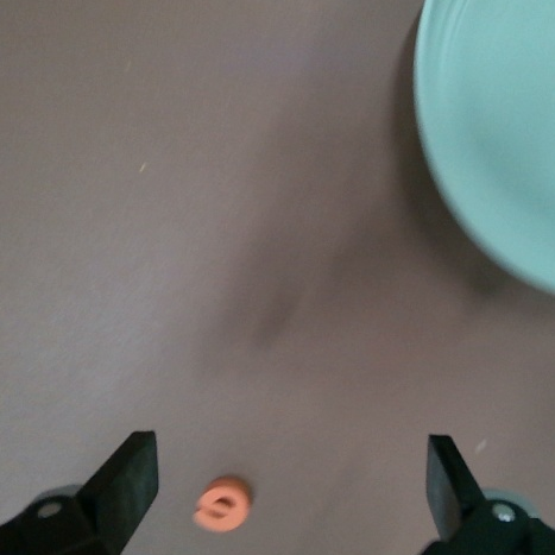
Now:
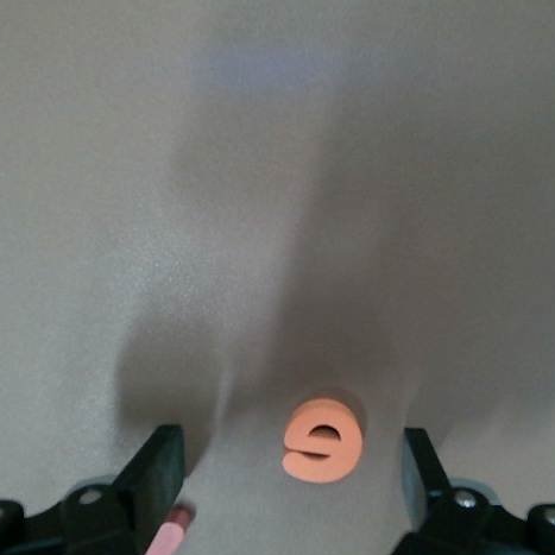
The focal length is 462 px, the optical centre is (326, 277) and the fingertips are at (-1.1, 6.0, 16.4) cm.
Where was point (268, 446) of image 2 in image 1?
[184, 505]
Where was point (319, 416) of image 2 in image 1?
[222, 493]
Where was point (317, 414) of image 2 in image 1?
[222, 491]
